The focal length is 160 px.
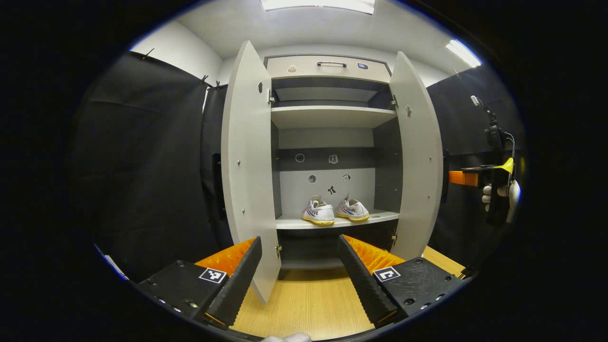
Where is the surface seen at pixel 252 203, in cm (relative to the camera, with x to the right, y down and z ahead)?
(-10.7, 7.3, 30.5)

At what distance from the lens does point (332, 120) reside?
593 mm

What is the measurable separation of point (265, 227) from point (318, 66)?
63.8 centimetres

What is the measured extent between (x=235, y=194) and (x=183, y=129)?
84.3cm

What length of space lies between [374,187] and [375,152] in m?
0.208

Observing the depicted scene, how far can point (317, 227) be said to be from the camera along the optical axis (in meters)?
0.487

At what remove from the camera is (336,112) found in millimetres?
483

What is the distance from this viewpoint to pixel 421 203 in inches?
13.75

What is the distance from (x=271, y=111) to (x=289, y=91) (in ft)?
0.678

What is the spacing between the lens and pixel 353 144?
726 mm

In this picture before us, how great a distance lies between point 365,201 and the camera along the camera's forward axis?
0.736 m

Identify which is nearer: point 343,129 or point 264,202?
point 264,202

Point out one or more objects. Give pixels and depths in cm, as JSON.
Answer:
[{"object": "cabinet", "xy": [328, 114], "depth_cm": 51.0}]

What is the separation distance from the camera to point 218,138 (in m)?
0.901

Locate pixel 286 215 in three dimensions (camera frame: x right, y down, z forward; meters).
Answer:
(-0.078, 0.230, 0.692)

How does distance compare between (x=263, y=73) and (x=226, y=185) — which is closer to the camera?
(x=226, y=185)

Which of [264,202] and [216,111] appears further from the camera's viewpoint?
[216,111]

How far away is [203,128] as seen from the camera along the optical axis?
87.7 centimetres
